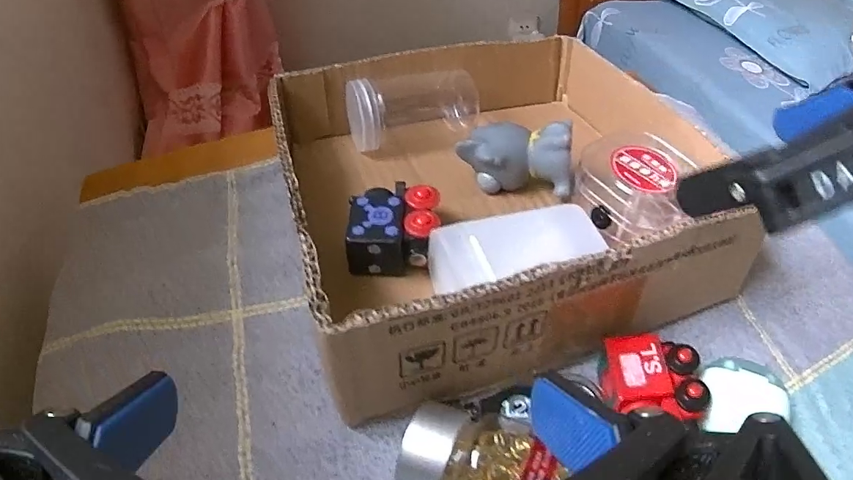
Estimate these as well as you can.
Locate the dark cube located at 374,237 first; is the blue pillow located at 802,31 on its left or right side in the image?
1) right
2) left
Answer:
1
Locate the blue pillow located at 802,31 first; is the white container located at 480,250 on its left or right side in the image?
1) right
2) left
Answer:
2
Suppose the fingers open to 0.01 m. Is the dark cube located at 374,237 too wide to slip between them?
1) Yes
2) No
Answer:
1
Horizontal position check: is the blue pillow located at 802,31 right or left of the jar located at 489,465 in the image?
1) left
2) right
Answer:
2
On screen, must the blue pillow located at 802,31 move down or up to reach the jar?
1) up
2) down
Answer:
2
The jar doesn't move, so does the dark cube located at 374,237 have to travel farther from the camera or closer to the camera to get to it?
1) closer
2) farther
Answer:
1
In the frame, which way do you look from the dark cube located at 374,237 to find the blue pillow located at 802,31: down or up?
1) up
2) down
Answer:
1
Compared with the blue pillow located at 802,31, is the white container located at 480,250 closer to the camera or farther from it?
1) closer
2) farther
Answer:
1
